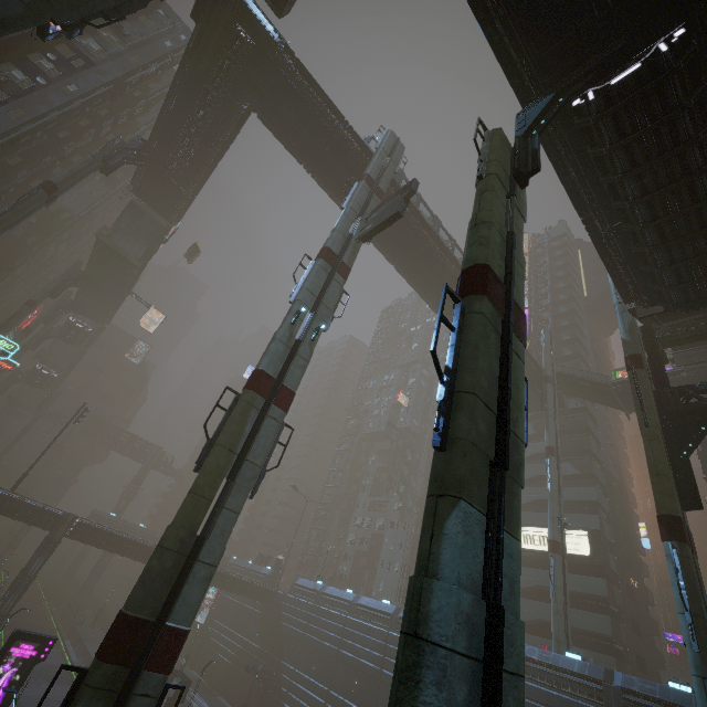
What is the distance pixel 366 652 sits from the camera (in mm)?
34000

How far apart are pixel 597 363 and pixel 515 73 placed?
54265 mm

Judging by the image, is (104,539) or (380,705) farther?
(104,539)

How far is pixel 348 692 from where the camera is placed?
33.2 m

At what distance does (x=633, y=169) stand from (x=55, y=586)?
10643 centimetres

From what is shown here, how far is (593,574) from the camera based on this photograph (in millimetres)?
35938

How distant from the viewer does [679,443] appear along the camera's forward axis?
17234 mm

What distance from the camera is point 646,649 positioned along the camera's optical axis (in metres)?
36.7

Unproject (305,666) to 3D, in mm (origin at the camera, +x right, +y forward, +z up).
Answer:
(-5153, 37906, -33583)

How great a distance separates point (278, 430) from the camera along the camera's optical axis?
15.4 metres

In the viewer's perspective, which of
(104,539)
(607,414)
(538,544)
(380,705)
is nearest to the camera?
(380,705)

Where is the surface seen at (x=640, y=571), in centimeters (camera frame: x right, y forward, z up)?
(3416, 4212, -2600)

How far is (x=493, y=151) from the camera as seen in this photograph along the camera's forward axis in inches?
464

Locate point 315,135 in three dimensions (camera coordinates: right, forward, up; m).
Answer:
(-3.09, 28.67, 17.70)

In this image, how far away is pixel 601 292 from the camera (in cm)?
5881

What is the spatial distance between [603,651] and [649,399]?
29270 millimetres

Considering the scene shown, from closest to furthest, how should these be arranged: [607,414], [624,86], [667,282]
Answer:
1. [624,86]
2. [667,282]
3. [607,414]

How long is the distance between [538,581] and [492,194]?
141ft

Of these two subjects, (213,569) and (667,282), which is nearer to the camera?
(213,569)

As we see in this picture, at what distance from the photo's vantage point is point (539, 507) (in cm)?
4322

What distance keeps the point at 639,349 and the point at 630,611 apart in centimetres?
3367

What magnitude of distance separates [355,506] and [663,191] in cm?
6498
